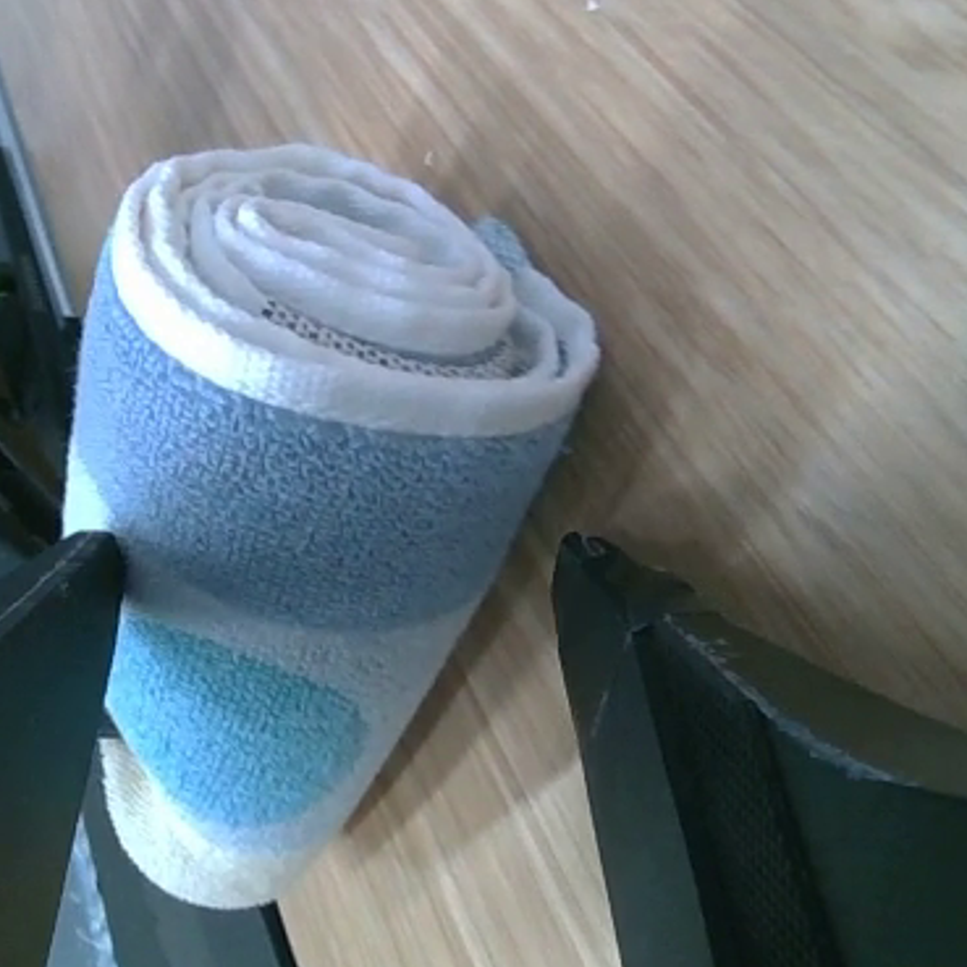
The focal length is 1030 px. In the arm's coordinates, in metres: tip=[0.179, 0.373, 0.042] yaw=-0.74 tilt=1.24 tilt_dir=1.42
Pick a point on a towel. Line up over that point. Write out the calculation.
Towel: pixel (334, 378)
Spot straight below the gripper: (506, 559)
Gap right in the image ≈ 0.027 m (as if seen from straight overhead; perspective puts the point's pixel left of the landing spot)
Gap up in the image ≈ 0.024 m
Image right, in the arm's axes = (cos(yaw), sin(yaw)) = (cos(-0.74), sin(-0.74)) = (0.738, -0.674)
Image up, in the arm's axes = (-sin(yaw), cos(yaw)) = (0.674, 0.738)
Move = gap right × image right + gap up × image up = 0.027 × (0.738, -0.674) + 0.024 × (0.674, 0.738) = (0.036, 0.000) m
Goal = tip + move = (0.179, 0.373) + (0.036, 0.000) = (0.215, 0.373) m
Distance to move = √(0.036² + 0.000²) = 0.036 m
Lined up to begin with (within 0.02 m)? 0.036 ≥ 0.02, so no
